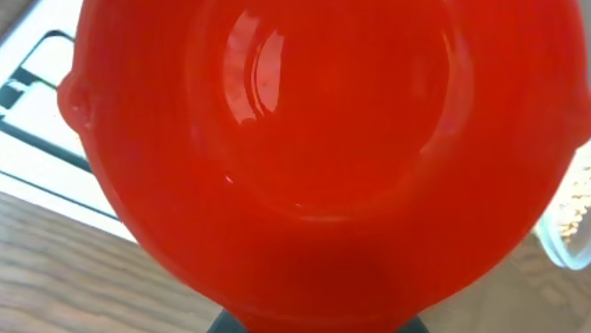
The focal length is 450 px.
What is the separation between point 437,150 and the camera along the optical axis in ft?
0.338

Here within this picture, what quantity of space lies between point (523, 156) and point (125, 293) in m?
0.206

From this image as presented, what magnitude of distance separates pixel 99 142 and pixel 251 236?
0.110ft

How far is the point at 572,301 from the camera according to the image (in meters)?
0.667

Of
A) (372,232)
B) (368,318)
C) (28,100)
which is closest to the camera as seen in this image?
(368,318)

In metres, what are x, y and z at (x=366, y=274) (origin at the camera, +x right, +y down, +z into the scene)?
(0.013, 0.020, 0.084)

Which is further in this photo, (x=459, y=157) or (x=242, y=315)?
(x=459, y=157)

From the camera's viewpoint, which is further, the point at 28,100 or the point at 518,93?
the point at 28,100

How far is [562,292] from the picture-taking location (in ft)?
2.054

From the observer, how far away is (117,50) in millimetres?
83

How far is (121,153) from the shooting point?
0.269 feet

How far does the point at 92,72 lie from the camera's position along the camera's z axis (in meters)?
0.079

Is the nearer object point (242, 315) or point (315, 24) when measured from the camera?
point (242, 315)

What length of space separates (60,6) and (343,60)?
0.333 feet

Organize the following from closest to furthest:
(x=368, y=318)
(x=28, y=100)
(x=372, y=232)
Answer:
(x=368, y=318) → (x=372, y=232) → (x=28, y=100)

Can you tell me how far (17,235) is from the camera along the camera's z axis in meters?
0.193

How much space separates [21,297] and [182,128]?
15.9cm

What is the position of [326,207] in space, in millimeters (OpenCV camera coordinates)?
(7, 9, 102)

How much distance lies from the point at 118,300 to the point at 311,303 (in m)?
0.185

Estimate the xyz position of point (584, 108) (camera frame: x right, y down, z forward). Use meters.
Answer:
(0.053, -0.011, 0.078)

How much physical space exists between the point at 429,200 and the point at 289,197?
31 millimetres

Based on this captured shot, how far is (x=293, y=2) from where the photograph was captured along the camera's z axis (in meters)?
0.100

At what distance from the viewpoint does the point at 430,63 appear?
10.1cm
